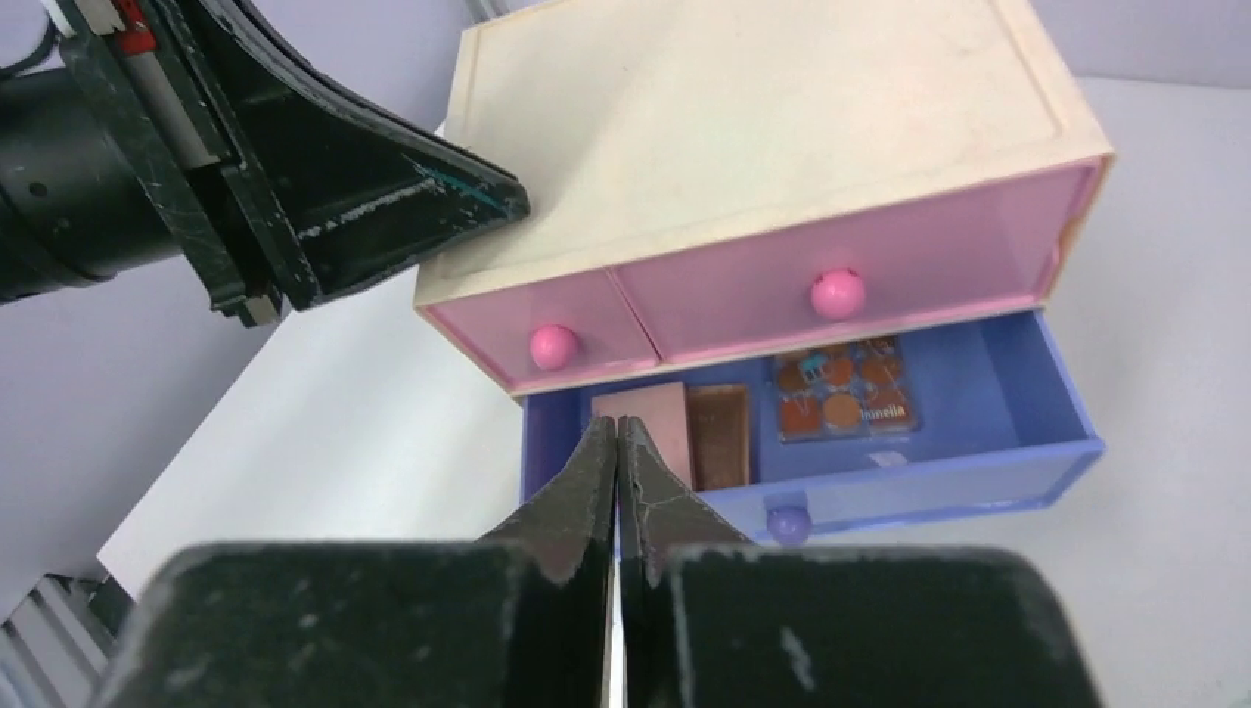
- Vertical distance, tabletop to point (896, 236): 0.214 m
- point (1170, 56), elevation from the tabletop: 0.016 m
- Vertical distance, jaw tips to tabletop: 0.269 m
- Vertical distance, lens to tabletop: 0.400 m
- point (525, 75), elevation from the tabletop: 0.240 m
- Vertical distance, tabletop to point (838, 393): 0.085 m
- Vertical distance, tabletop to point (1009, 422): 0.075 m
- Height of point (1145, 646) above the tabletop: 0.000 m
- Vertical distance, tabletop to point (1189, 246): 0.000 m
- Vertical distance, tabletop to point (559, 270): 0.237 m
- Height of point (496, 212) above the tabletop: 0.252 m
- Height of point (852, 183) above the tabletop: 0.234 m
